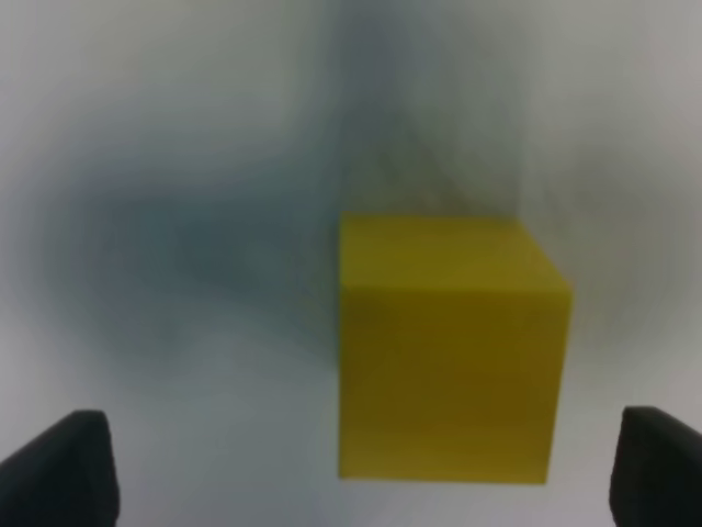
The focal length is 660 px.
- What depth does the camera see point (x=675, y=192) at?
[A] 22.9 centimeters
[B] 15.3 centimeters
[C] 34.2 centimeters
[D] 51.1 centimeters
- B
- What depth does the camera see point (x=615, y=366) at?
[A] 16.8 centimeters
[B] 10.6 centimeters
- A
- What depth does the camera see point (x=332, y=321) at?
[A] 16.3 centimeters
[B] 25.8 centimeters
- A
